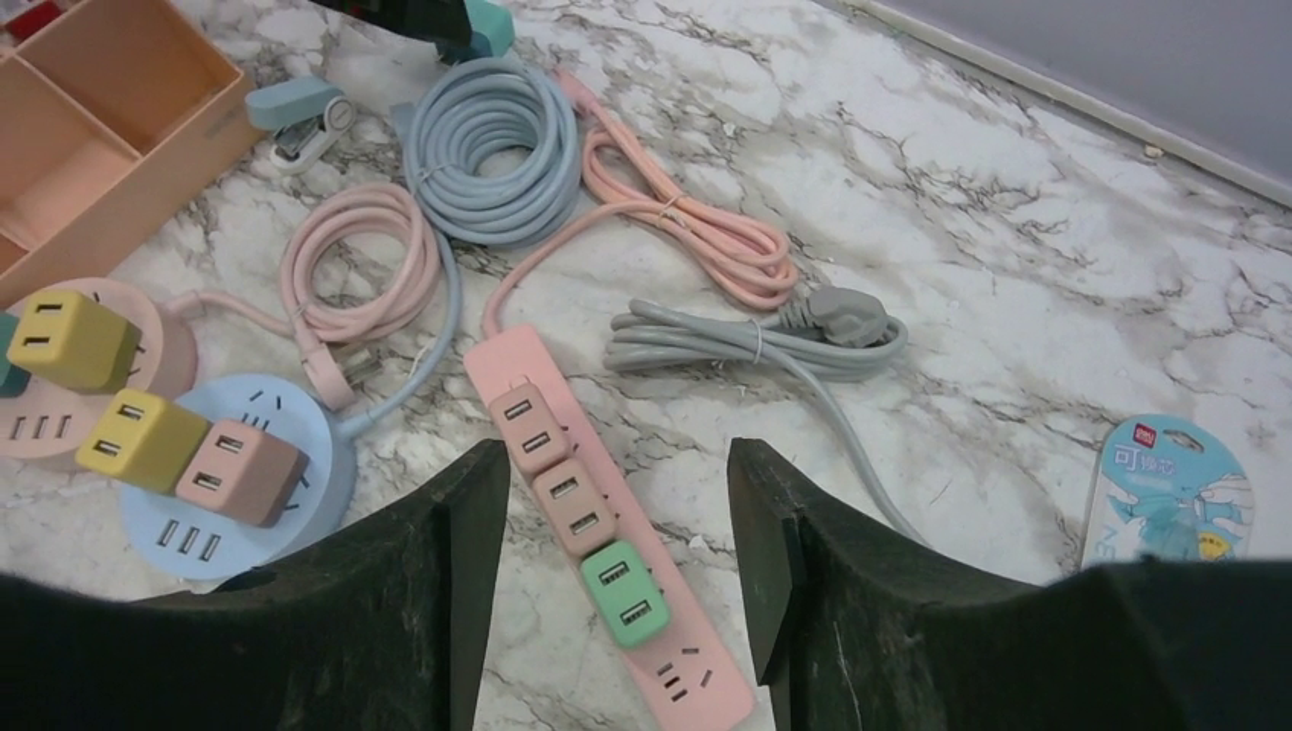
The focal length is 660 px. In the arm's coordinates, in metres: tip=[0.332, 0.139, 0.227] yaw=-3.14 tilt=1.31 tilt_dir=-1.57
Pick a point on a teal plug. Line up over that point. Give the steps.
Teal plug: pixel (15, 376)
Going straight down, the gripper lands at: (632, 553)
Error right in the image ~ -0.325 m
Error up in the image ~ 0.098 m
Image right, in the arm's axes = (cos(yaw), sin(yaw)) = (cos(-3.14), sin(-3.14)) = (-1.000, -0.002)
Image up, in the arm's axes = (-sin(yaw), cos(yaw)) = (0.002, -1.000)
Move = error right * image right + error up * image up = -0.325 * (-1.000, -0.002) + 0.098 * (0.002, -1.000) = (0.325, -0.097) m
Target = tip + move = (0.332, 0.139) + (0.325, -0.097) = (0.657, 0.042) m
Length of the move = sqrt(0.325**2 + (-0.097)**2) = 0.339 m
Lined up already (within 0.02 m)? 0.339 >= 0.02, so no
